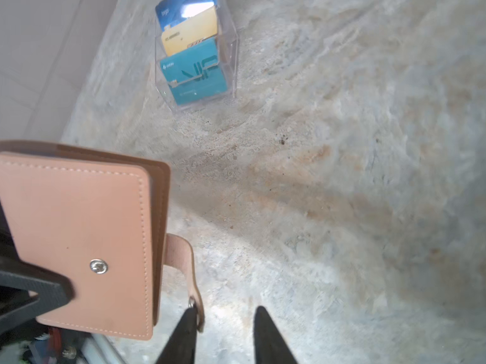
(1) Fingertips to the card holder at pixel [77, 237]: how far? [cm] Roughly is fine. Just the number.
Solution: 8
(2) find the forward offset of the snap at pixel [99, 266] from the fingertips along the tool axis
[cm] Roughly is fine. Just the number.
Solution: 2
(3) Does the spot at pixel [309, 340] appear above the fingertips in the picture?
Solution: no
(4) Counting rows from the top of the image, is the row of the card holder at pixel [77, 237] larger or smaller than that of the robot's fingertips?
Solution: smaller
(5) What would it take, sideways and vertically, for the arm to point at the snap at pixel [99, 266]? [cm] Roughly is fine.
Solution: 6 left and 1 up
